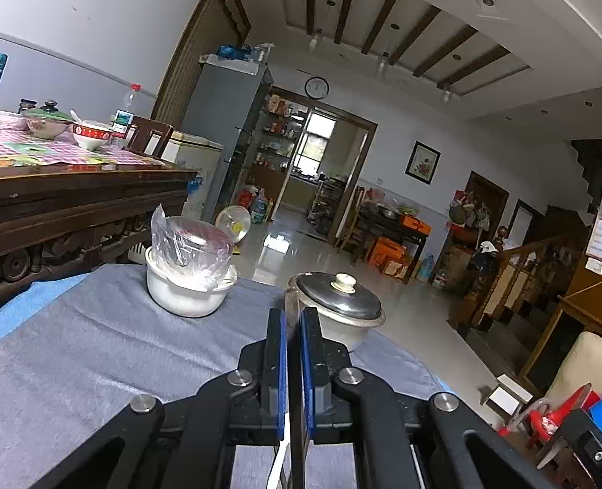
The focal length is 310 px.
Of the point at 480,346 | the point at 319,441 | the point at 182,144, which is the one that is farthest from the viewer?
the point at 480,346

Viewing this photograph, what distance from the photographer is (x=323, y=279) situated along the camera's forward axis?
657mm

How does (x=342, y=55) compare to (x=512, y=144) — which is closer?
(x=342, y=55)

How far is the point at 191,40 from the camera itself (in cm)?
221.7

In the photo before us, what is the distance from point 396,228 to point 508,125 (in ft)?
8.59

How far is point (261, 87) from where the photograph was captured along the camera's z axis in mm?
2810

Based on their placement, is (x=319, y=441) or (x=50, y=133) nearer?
(x=319, y=441)

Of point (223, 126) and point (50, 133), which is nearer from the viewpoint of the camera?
point (50, 133)

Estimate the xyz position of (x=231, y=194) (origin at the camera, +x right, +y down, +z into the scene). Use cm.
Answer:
(-81.5, -59.0, 355.3)

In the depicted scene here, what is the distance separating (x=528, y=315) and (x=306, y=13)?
428.9cm

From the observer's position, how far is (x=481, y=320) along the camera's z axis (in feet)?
9.36

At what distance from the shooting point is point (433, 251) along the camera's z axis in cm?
481.8

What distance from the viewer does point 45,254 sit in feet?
1.29

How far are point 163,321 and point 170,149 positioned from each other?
1.38m

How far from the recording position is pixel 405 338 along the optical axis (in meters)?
2.35

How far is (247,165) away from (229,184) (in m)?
0.80

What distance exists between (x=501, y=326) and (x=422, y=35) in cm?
313.4

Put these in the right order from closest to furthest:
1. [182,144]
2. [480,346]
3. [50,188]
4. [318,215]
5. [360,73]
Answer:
1. [50,188]
2. [182,144]
3. [480,346]
4. [360,73]
5. [318,215]

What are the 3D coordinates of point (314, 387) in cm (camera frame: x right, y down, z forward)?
(0.4, 3.9, 7.9)

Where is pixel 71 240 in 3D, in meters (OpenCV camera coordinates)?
(-0.419, -0.004, 0.452)

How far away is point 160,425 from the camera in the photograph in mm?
64

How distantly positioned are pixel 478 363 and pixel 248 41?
471.8 cm

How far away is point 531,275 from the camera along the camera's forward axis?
2.77 metres
